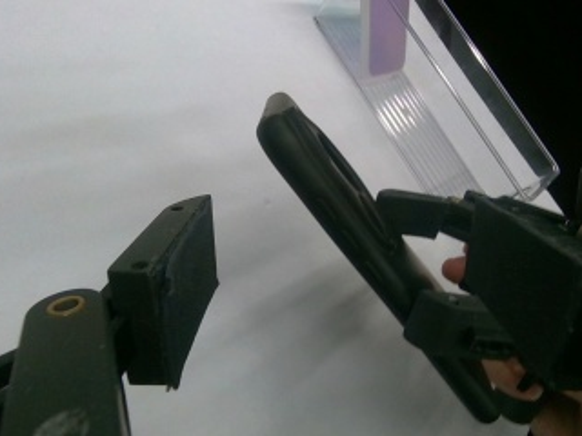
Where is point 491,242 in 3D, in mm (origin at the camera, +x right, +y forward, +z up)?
(49, 95, -6)

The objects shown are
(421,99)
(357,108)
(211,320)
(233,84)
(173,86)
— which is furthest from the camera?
(421,99)

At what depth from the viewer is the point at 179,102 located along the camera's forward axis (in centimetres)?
25.7

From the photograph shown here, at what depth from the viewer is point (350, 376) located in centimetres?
23.7

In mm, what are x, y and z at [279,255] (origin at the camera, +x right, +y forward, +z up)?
(-7, 247, -23)

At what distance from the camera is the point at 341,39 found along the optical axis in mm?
388

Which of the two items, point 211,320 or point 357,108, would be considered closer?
point 211,320

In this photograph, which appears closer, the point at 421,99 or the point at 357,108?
the point at 357,108

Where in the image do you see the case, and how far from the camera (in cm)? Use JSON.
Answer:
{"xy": [326, 191], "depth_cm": 12.4}

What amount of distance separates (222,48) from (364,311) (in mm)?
220

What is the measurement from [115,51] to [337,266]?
198mm

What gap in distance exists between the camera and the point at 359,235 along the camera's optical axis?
0.418 feet

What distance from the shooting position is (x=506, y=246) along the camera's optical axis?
0.291ft

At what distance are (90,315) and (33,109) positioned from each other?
18.9 centimetres

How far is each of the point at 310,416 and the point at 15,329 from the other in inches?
5.81

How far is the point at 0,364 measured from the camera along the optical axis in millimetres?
62

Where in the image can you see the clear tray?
[497, 117]

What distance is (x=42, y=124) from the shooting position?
206 millimetres

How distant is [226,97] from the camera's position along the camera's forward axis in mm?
280
